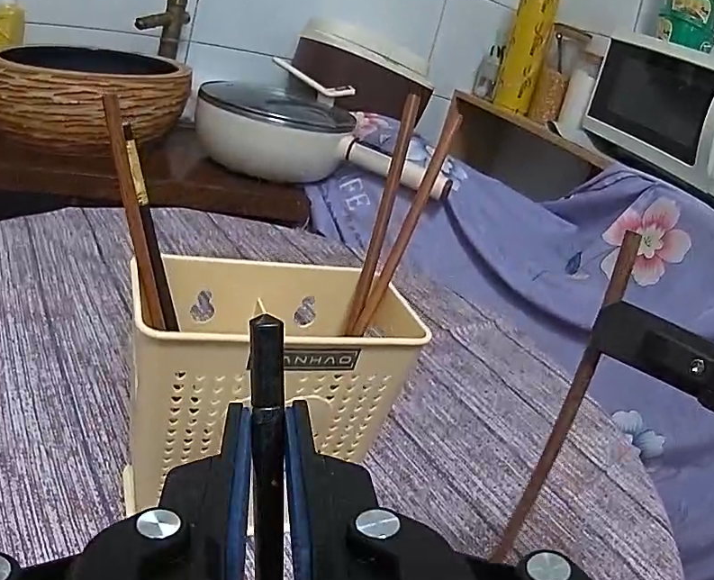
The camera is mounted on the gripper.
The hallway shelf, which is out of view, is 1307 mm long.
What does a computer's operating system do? An operating system manages the computer's hardware and lets other programs run on it.
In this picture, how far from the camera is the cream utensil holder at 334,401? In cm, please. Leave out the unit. 27.2
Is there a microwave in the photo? Yes, there is a microwave in the photo.
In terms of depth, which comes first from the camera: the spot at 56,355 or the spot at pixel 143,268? spot at pixel 143,268
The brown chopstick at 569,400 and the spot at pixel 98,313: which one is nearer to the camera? brown chopstick at 569,400
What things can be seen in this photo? The photo shows chopsticks, a cream holder with holes in it, a white pan with a lid, a round basin with a tap, a microwave, a purple floral cloth and a robot gripper.
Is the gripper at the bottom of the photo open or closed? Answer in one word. Closed
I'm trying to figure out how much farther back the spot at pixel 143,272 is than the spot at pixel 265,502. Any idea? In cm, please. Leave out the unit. 14.2
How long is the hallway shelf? The hallway shelf is 1307 mm long.
